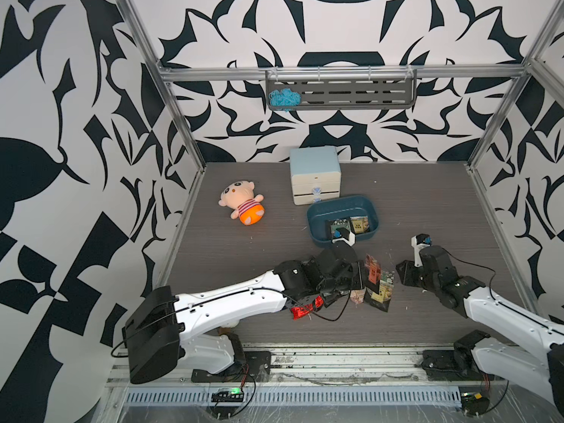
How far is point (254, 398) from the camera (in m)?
0.713
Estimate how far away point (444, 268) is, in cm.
67.3
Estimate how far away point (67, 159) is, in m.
0.622
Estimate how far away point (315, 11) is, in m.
0.814
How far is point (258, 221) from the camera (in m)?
1.013
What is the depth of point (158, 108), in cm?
99.6
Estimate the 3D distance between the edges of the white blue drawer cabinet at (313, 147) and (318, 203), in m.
0.205
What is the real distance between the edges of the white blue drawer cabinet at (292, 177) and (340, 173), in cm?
16.6
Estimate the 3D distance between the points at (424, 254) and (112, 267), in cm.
79.5
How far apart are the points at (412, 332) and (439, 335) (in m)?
0.072
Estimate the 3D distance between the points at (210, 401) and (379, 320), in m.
0.483
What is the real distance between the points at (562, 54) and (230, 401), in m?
1.287
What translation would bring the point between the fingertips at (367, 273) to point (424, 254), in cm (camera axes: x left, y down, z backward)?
-13.0, -6.4, 5.7
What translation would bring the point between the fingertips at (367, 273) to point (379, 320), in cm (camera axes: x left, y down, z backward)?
-4.9, 16.0, -8.4
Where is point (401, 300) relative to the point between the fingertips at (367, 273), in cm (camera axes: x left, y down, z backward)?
-12.4, 11.4, -11.8
